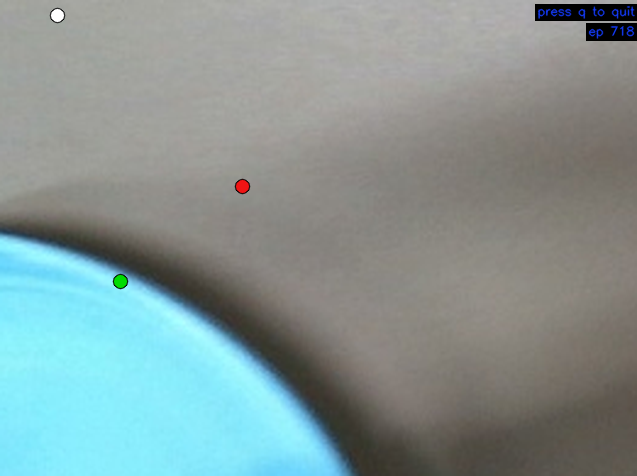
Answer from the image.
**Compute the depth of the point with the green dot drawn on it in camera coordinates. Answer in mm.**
214

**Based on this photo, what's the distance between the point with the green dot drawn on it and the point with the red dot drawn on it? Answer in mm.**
36

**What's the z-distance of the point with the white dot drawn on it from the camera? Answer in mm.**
234

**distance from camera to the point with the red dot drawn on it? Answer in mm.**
231

